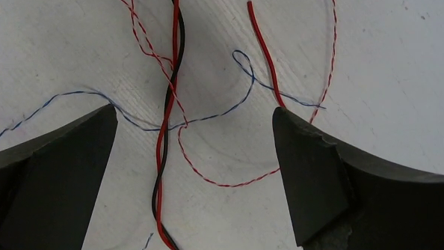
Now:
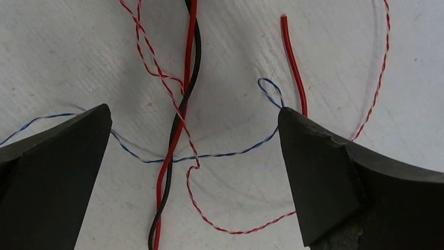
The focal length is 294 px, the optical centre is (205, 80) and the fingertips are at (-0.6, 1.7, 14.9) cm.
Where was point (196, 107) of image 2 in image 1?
[185, 82]
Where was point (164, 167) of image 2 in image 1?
[160, 136]
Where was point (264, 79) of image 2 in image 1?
[239, 53]
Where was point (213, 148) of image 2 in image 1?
[199, 114]
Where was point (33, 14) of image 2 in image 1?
[52, 14]
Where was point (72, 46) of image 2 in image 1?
[82, 37]
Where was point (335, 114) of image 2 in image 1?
[302, 82]
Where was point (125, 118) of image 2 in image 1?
[127, 94]
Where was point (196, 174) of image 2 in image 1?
[188, 138]
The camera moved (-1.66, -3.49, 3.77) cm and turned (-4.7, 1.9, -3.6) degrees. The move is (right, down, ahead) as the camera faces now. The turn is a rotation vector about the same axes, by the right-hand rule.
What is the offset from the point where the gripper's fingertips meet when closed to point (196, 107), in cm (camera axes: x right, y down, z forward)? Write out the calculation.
In image 1: (185, 82)
Lens distortion: small
Corrected for the turn = (185, 82) rotated by (4.7, -1.9, 3.6) degrees = (176, 56)
Disparity in y = 56 - 107 = -51 px
Pixels from centre = 56 - 80 = -24 px
Depth = (focal length * move down - pixels from centre * move ahead) / disparity = (294 * (-3.49) - (-24) * 3.77) / (-51) = (-1026.06 - (-90.48)) / (-51) = -935.58 / (-51) = 18.3 cm
Right of the camera = (x - centre x) * depth / focal length = (196 - 205) * 18.3 / 294 = -0.6 cm
Down from the camera = (y - centre y) * depth / focal length = (107 - 80) * 18.3 / 294 = 1.7 cm
Offset = (right, down, depth) - fingertips = (-0.6, 1.7, 18.3) - (-0.6, 1.7, 14.9) = (0.0, 0.0, 3.4) cm
If I closed now, would that point be between the fingertips? no
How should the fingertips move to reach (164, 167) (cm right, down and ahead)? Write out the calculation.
In image 1: (160, 136)
Lens distortion: small
Corrected for the turn = (160, 136) rotated by (4.7, -1.9, 3.6) degrees = (148, 108)
Disparity in y = 108 - 167 = -59 px
Pixels from centre = 108 - 80 = 28 px
Depth = (focal length * move down - pixels from centre * move ahead) / disparity = (294 * (-3.49) - 28 * 3.77) / (-59) = (-1026.06 - 105.56) / (-59) = -1131.62 / (-59) = 19.2 cm
Right of the camera = (x - centre x) * depth / focal length = (164 - 205) * 19.2 / 294 = -2.7 cm
Down from the camera = (y - centre y) * depth / focal length = (167 - 80) * 19.2 / 294 = 5.7 cm
Offset = (right, down, depth) - fingertips = (-2.7, 5.7, 19.2) - (-0.6, 1.7, 14.9) = (-2.1, 4.0, 4.3) cm
If I closed now, would that point be between the fingertips? no
